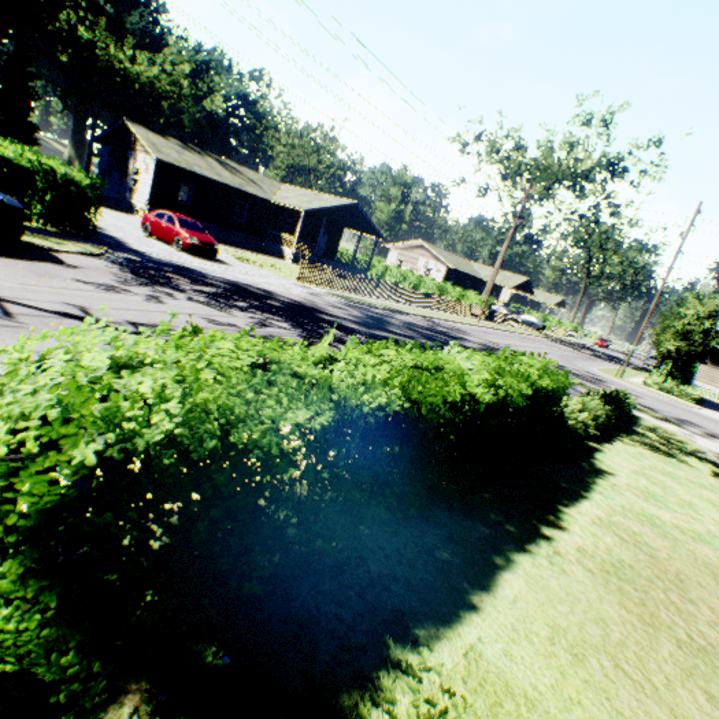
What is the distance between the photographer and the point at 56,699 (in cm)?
217

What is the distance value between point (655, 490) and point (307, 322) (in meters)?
10.4

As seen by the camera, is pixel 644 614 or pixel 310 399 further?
pixel 644 614

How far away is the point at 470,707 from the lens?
3.07 meters

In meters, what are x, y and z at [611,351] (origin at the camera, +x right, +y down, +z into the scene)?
(42.05, -1.39, 72.19)

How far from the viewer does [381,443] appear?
3890 millimetres

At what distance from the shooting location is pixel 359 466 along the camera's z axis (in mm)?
3936

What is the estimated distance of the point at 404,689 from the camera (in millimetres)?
3014

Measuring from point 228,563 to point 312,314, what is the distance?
1395 centimetres

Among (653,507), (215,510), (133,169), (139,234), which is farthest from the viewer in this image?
(133,169)

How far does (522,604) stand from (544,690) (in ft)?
3.02

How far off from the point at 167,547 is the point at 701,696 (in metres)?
4.71

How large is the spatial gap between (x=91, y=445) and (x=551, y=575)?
4871 mm

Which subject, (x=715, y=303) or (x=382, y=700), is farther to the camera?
(x=715, y=303)

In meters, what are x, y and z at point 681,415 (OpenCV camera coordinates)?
(15.89, 2.77, 21.32)

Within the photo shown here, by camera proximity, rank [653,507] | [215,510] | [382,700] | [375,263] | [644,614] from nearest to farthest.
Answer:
[215,510], [382,700], [644,614], [653,507], [375,263]

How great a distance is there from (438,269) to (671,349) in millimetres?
35088

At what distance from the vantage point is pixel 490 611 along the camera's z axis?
4.05 metres

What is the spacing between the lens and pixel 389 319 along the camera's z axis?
71.2 ft

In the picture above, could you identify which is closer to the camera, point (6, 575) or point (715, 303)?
point (6, 575)

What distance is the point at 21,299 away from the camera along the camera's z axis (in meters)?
8.22

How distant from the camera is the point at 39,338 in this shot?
7.80ft

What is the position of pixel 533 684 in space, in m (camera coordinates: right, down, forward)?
(1.36, 2.53, 3.42)
